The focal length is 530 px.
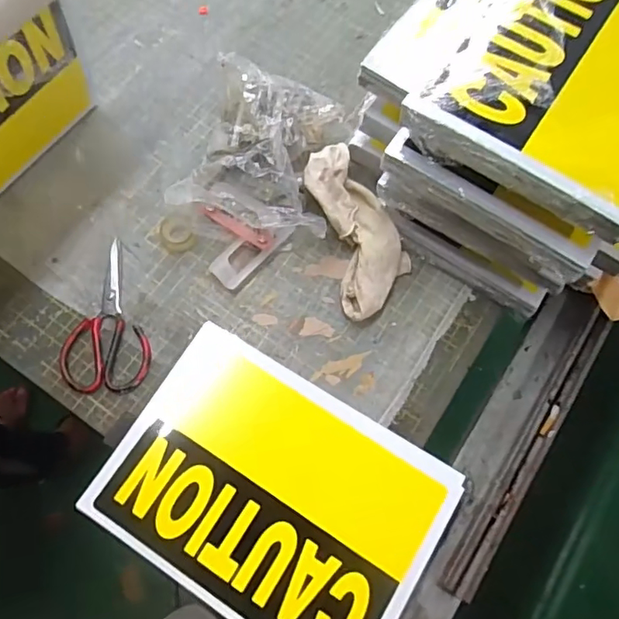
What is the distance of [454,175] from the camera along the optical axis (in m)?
0.590

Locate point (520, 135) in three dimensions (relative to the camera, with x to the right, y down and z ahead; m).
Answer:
(0.214, -0.177, 0.547)

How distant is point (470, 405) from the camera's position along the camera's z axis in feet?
2.224

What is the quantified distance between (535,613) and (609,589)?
7.71 inches

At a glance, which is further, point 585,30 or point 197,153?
point 197,153

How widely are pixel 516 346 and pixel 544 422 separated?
0.105 m

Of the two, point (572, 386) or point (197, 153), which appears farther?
point (197, 153)

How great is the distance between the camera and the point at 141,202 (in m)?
0.767

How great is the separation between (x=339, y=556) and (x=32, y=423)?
1.105 m

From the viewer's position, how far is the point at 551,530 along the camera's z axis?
1.308 metres

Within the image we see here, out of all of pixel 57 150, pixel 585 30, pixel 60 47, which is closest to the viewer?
pixel 585 30

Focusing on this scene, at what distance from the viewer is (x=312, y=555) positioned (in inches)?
22.67

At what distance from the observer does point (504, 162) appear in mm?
536

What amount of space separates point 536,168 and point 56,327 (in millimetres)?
601

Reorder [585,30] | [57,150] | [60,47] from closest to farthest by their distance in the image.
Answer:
[585,30]
[60,47]
[57,150]

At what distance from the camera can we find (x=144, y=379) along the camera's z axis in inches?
26.23

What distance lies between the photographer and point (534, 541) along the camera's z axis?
1.303m

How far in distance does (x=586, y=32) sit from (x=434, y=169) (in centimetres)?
22.2

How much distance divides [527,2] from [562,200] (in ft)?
0.846

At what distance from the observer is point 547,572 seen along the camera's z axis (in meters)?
1.289

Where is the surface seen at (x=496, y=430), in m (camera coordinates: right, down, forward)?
(0.234, 0.151, 0.671)

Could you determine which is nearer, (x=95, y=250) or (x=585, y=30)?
(x=585, y=30)

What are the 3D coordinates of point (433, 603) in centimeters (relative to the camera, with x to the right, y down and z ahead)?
(13.9, 32.7, 59.2)
